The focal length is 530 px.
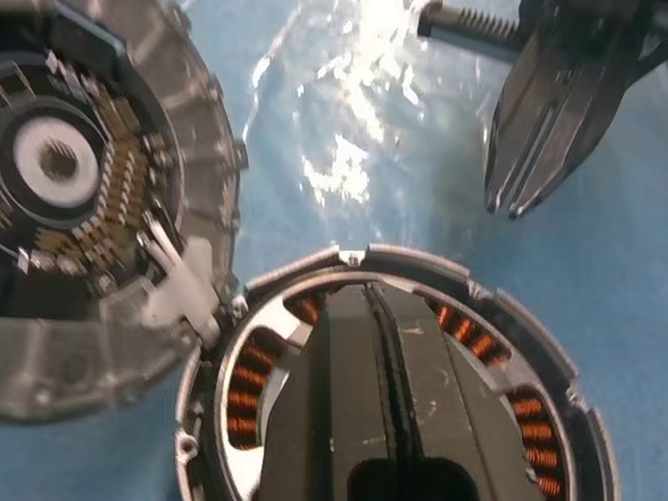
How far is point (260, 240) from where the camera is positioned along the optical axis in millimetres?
188

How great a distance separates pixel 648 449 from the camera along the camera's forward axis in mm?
167

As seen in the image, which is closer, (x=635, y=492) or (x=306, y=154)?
(x=635, y=492)

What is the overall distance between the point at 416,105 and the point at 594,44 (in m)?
0.10

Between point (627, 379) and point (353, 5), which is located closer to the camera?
point (627, 379)

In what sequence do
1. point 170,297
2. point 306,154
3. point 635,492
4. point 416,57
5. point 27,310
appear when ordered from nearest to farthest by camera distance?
point 27,310 < point 170,297 < point 635,492 < point 306,154 < point 416,57

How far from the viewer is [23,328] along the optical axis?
0.268 ft

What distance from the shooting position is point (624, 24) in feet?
0.53

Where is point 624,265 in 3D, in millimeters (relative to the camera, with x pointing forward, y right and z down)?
(220, 122, 6)

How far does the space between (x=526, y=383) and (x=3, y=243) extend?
0.11 metres

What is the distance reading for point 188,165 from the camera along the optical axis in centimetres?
11.4

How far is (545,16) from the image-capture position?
171mm

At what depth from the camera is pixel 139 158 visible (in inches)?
4.24

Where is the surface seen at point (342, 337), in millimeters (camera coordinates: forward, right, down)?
(75, 1, 13)

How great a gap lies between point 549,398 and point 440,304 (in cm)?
3.2

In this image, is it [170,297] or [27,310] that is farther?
[170,297]

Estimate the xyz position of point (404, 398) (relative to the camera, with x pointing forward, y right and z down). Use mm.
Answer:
(66, 9, 19)

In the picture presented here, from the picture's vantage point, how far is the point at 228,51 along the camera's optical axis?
0.26 m

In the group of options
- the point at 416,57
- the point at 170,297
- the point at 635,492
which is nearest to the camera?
the point at 170,297

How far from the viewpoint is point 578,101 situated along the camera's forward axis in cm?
15.3

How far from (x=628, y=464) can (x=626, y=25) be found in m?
0.14

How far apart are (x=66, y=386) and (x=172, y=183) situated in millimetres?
47

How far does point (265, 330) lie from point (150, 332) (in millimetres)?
27
